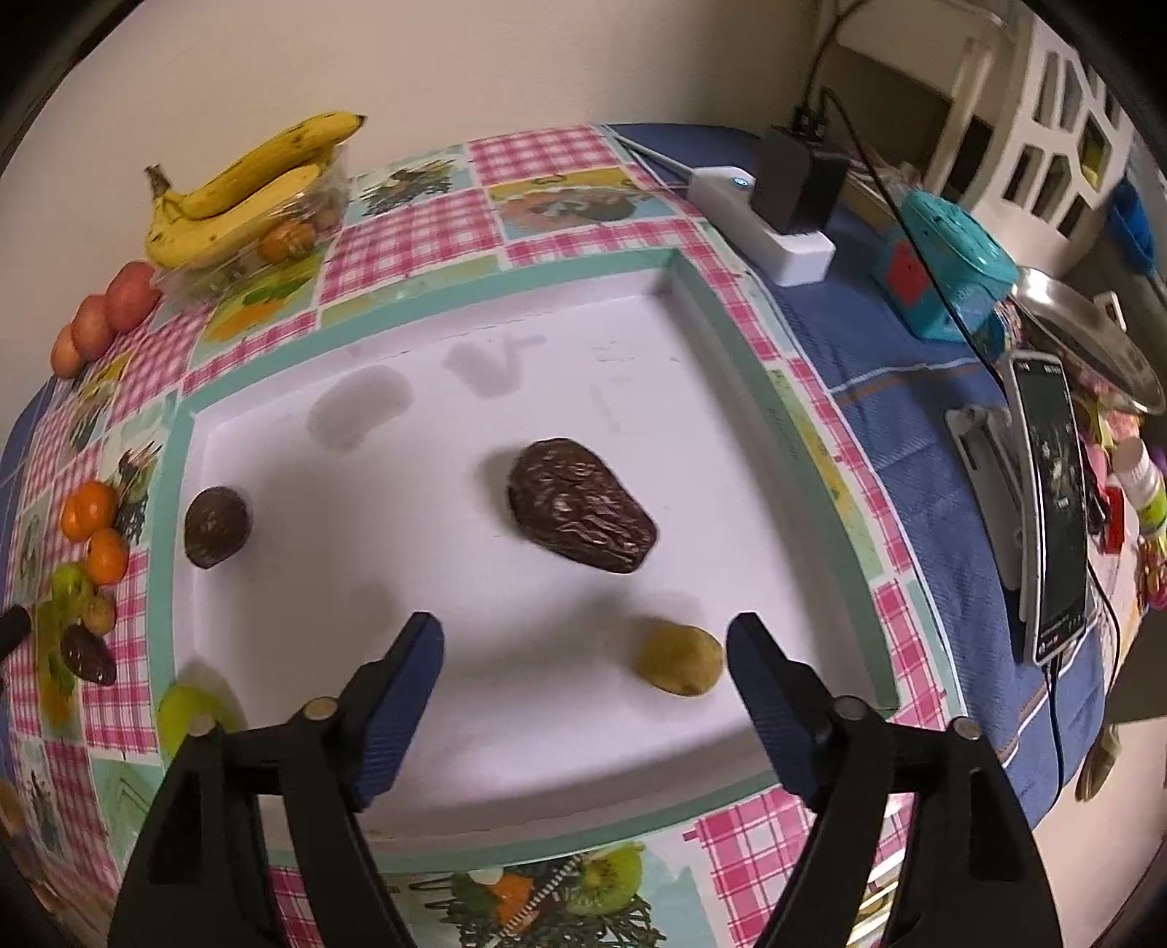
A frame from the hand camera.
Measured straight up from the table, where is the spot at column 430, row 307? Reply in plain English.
The spot at column 430, row 307 is 22 mm above the table.
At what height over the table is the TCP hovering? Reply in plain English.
The fingertips are 29 mm off the table.
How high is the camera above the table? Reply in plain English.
The lens's height over the table is 163 mm.
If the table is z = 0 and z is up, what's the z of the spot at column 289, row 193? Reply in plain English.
Measured up from the table, the spot at column 289, row 193 is at 54 mm.
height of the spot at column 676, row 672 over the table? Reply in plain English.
Measured up from the table, the spot at column 676, row 672 is at 19 mm.
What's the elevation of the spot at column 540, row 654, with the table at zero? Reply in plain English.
Relative to the table, the height of the spot at column 540, row 654 is 0 mm.
